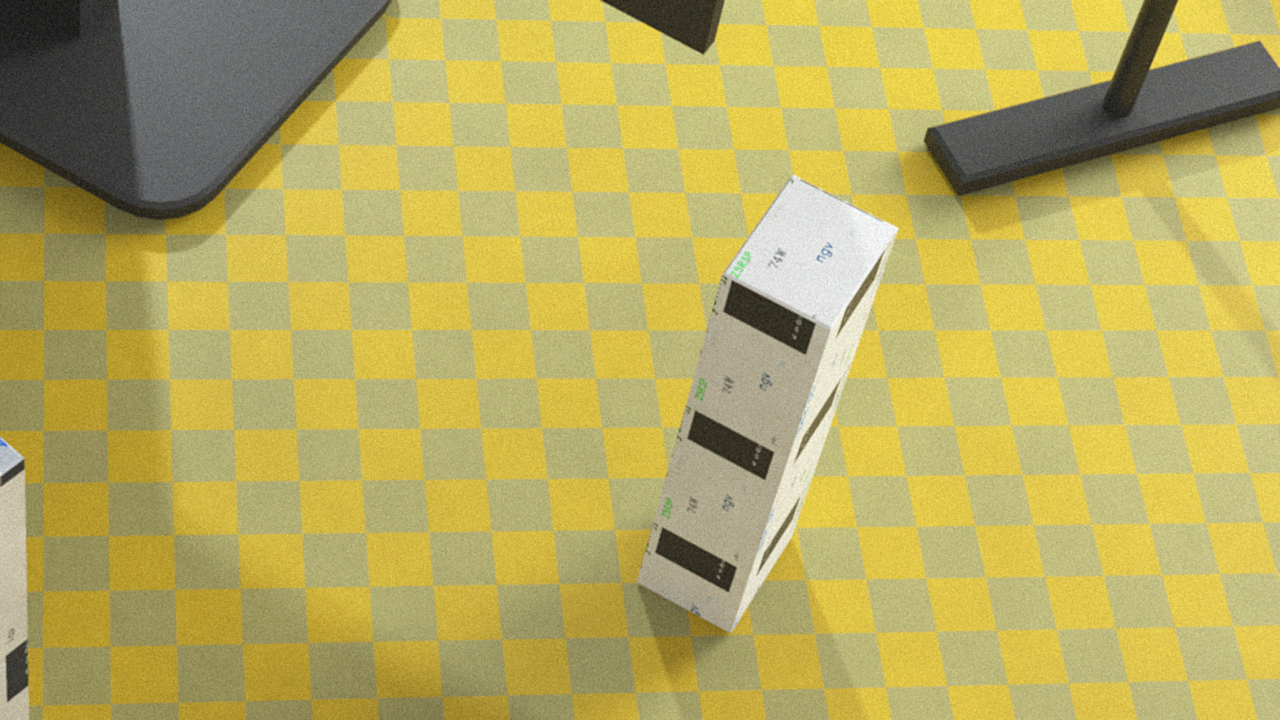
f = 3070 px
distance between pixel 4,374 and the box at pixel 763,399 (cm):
29.2
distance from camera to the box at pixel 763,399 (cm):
97.6
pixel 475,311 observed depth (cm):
114.5
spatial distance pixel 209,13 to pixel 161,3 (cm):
1.9
